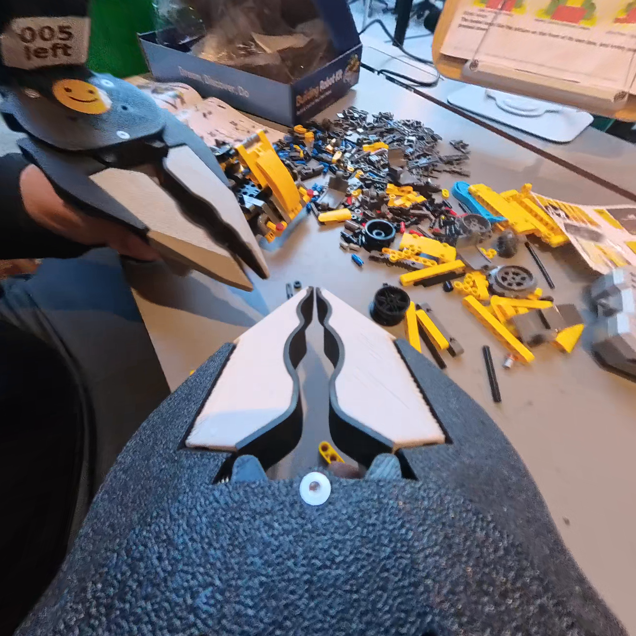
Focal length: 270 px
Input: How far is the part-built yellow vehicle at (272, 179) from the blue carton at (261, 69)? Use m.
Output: 0.293
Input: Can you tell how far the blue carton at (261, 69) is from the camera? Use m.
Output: 0.399
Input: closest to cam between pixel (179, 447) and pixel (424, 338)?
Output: pixel (179, 447)
